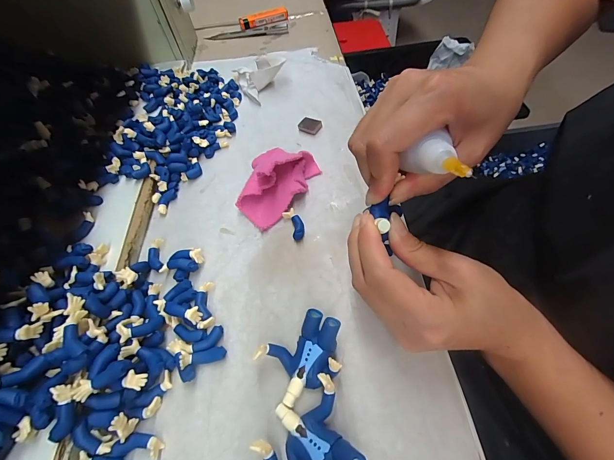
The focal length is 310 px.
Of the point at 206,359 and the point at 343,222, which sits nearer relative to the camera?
the point at 206,359

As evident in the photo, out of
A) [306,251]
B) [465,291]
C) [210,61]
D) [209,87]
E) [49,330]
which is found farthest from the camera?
[210,61]

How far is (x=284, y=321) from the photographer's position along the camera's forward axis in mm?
223

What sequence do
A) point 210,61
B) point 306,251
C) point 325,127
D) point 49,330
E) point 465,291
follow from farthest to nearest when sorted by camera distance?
point 210,61, point 325,127, point 306,251, point 49,330, point 465,291

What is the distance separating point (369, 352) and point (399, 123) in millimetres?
145

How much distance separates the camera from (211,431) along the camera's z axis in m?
0.188

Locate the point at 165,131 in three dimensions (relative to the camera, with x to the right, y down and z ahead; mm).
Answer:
(-147, -102, 320)

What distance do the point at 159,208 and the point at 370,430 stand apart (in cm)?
24.5

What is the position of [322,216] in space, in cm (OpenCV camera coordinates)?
(1.4, -1.2, 27.6)

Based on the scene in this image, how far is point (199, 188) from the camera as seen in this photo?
30.8 centimetres

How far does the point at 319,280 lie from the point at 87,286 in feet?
0.538

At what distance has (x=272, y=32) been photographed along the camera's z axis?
0.487 metres

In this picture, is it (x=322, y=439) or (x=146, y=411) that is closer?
(x=322, y=439)

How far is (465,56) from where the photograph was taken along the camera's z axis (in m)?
0.702

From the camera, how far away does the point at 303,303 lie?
228 mm

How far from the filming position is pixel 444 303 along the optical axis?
0.157 metres

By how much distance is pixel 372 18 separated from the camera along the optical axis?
1100mm

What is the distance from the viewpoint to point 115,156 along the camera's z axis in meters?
0.299

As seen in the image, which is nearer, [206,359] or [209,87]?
[206,359]

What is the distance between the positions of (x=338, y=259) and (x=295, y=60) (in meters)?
0.316

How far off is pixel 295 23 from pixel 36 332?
21.03 inches

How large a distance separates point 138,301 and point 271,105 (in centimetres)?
26.9

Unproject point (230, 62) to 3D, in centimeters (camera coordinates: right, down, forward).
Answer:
(-11.4, -25.1, 46.0)
